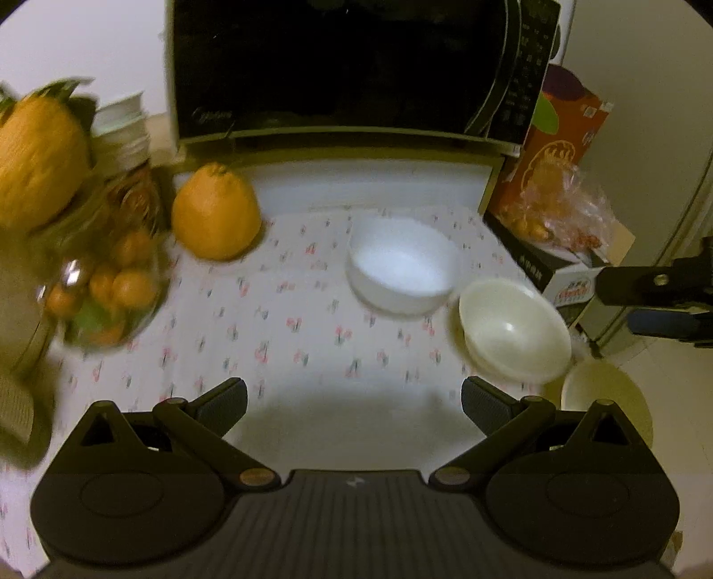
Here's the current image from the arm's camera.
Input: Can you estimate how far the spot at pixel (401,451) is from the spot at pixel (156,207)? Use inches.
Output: About 13.0 in.
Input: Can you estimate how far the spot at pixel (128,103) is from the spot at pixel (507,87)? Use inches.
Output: About 16.5 in.
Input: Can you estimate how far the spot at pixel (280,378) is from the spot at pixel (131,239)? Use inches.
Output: About 7.1 in.
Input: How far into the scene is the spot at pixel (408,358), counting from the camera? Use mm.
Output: About 275 mm.
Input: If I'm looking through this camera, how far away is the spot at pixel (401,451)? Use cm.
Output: About 21.7 cm.
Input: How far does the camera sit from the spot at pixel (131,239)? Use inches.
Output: About 9.6 in.
